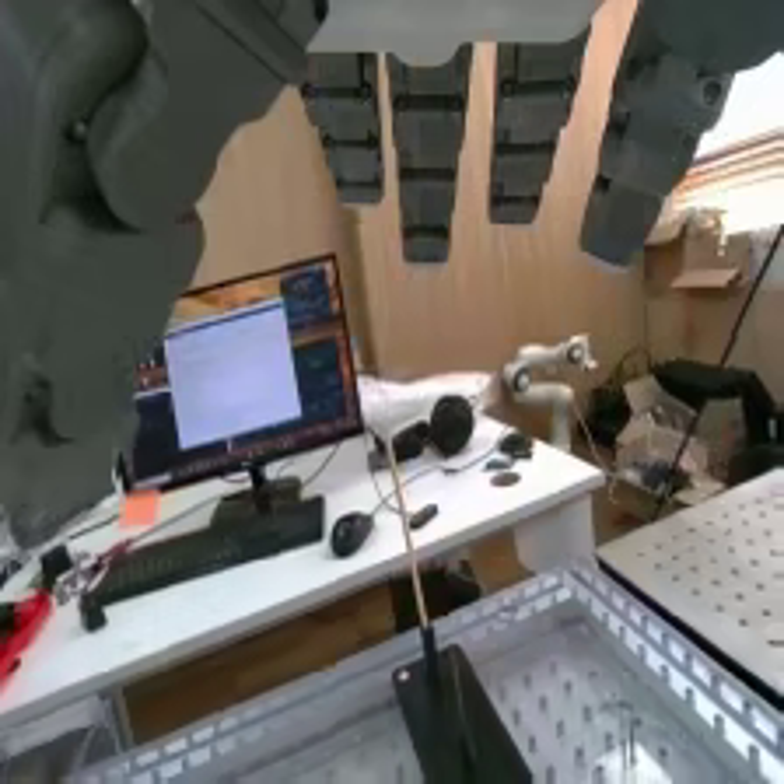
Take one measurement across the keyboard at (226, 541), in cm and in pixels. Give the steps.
Real size ≈ 43.0 cm
Edge pixels: (102, 579), (323, 513)
Size in the image = √((323 − 102)² + (579 − 513)²) = 231 px
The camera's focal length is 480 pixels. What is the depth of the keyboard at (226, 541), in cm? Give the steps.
Distance = focal length × real size ÷ size in the image = 480 × 43.0 ÷ 231 = 89.4 cm
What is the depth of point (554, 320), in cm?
307.9
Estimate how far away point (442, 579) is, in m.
1.168
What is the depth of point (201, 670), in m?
1.911
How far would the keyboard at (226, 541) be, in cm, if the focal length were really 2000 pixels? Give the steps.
Distance = focal length × real size ÷ size in the image = 2000 × 43.0 ÷ 231 = 372.3 cm
